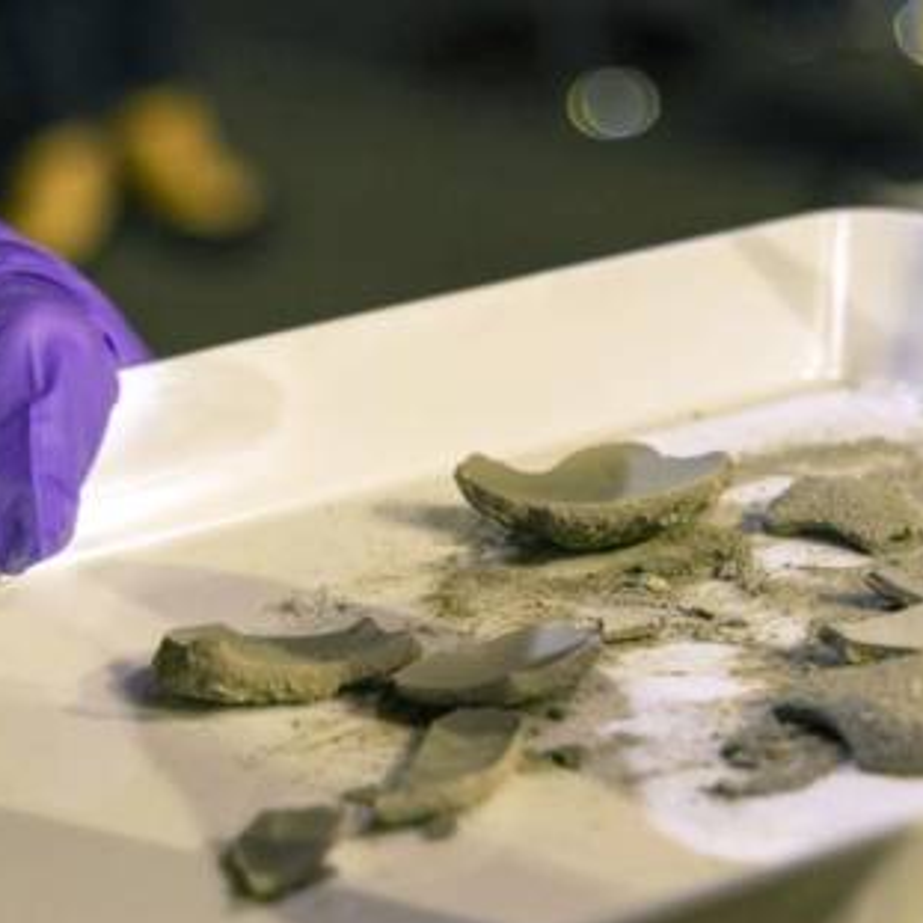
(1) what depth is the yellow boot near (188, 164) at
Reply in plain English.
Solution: The distance from the camera to the yellow boot near (188, 164) is 130.4 inches.
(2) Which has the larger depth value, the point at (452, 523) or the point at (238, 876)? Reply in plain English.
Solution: Between the point at (452, 523) and the point at (238, 876), the greater distance from the camera belongs to the point at (452, 523).
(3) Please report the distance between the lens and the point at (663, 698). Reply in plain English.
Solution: The point at (663, 698) has a depth from the camera of 44.9 inches.
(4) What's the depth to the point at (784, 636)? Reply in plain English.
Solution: The range from the camera to the point at (784, 636) is 46.4 inches.
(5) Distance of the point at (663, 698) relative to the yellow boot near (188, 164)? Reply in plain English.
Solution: The point at (663, 698) lies at a distance from the yellow boot near (188, 164) of about 88.5 inches.
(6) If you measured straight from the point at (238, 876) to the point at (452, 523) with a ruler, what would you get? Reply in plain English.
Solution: The distance separating the point at (238, 876) and the point at (452, 523) is roughly 9.7 inches.
